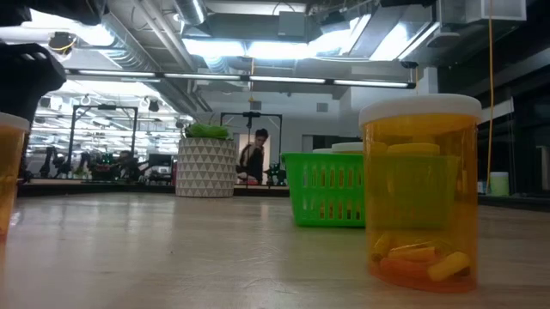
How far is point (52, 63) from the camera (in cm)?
22.1
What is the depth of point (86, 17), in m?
0.20
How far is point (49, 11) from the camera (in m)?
0.19
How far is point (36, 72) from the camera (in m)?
0.21
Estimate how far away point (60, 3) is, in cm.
18.4
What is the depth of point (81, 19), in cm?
19.9
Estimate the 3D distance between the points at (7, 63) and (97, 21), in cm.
7.5
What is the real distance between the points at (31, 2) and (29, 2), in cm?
0.1
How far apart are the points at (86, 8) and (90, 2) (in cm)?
1.1
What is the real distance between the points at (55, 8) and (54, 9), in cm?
0.3
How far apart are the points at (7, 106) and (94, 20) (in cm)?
8.6
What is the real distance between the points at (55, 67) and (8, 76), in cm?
3.2
